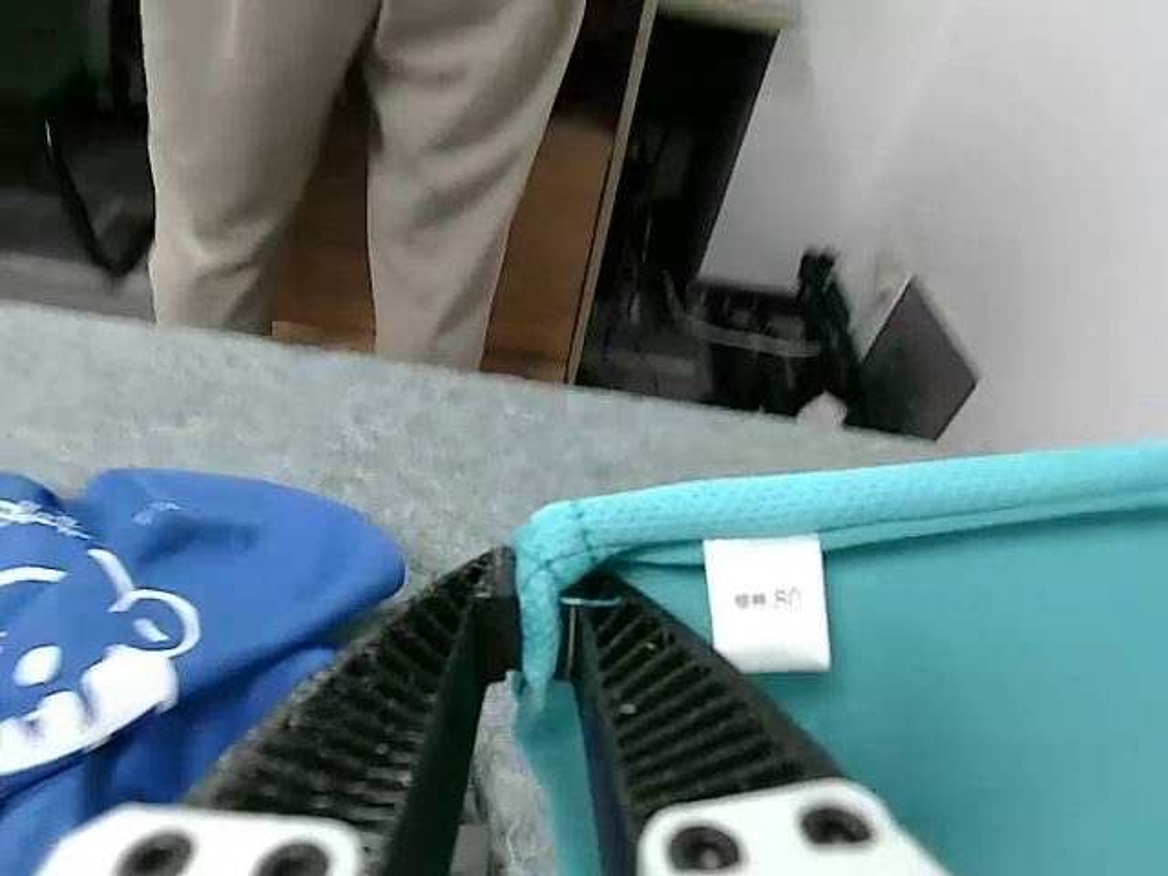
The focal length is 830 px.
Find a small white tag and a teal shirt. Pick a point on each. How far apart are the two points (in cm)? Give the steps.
Small white tag: pixel (767, 599), depth: about 12.9 cm
Teal shirt: pixel (913, 692), depth: about 14.3 cm
Difference across the image: about 3.4 cm
Depth difference = 14.3 - 12.9 = 1.4 cm
Straight-line distance = sqrt(difference across the image^2 + depth difference^2) = sqrt(3.4^2 + 1.4^2) = 3.7 cm
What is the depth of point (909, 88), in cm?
134.3
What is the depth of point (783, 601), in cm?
12.9
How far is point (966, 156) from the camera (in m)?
1.189
